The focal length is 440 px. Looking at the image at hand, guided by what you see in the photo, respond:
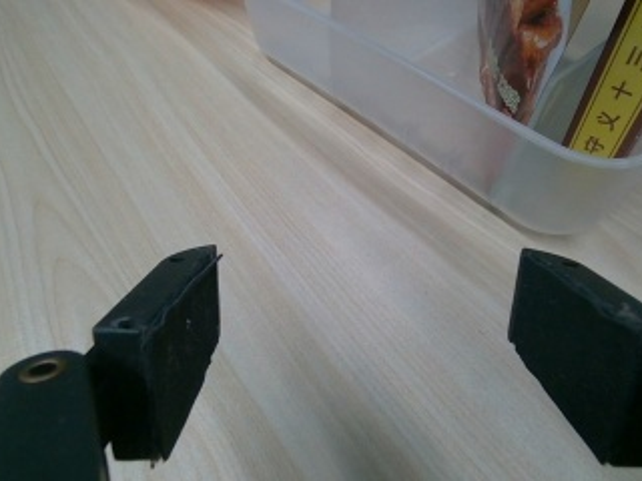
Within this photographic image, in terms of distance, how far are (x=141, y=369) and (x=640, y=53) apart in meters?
0.17

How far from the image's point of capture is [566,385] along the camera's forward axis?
0.08 meters

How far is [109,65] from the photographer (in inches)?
10.81

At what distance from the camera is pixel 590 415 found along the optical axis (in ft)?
0.24

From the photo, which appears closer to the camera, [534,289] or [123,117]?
[534,289]

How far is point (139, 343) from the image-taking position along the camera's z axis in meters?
0.06

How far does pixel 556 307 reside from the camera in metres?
0.08

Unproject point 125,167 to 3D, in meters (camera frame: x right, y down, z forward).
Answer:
(-0.098, -0.037, 0.218)

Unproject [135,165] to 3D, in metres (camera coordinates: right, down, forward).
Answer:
(-0.093, -0.038, 0.218)

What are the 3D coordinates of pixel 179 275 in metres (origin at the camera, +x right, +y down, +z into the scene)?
(-0.026, 0.006, 0.080)

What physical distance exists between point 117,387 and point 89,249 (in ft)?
0.47

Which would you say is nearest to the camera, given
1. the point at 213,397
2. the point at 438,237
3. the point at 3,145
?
the point at 213,397

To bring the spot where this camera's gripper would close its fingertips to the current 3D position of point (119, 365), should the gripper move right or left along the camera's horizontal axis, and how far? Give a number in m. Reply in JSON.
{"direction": "left", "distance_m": 0.038}

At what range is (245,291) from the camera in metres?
0.17

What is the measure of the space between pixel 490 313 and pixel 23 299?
0.18 meters

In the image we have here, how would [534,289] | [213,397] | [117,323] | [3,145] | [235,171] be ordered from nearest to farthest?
[117,323], [534,289], [213,397], [235,171], [3,145]

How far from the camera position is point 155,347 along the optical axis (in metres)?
0.06

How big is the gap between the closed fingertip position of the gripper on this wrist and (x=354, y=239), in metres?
0.07

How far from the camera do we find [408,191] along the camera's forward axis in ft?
0.65

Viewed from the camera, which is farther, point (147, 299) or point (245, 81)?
point (245, 81)

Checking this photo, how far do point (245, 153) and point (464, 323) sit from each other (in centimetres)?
13.1

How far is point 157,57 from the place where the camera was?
276mm

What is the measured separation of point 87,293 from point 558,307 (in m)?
0.17

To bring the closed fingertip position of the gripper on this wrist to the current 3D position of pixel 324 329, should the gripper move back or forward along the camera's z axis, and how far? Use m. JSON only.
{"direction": "forward", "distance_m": 0.047}

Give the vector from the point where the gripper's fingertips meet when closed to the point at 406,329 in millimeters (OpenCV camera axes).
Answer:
(22, 26, 46)

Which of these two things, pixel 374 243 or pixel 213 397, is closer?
pixel 213 397

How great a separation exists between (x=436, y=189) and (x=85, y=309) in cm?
15.5
